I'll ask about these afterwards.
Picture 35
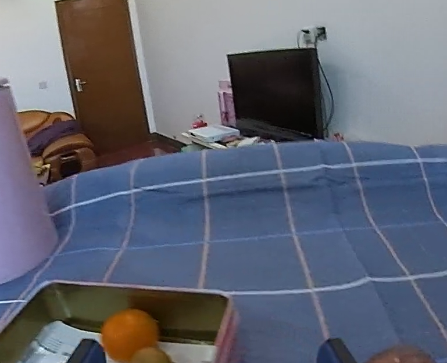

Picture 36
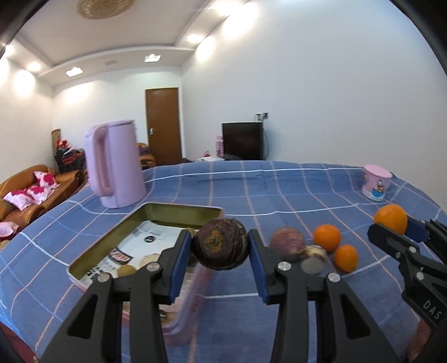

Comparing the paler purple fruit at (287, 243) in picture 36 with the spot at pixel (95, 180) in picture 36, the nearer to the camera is the paler purple fruit at (287, 243) in picture 36.
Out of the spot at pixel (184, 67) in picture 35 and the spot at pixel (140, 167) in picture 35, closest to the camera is the spot at pixel (140, 167) in picture 35.
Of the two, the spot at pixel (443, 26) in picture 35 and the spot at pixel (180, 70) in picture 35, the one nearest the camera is the spot at pixel (443, 26) in picture 35.
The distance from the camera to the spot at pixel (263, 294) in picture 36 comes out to 6.8 cm.
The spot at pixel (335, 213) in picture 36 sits 30.8 cm from the camera.
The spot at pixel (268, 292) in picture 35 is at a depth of 26.8 cm.
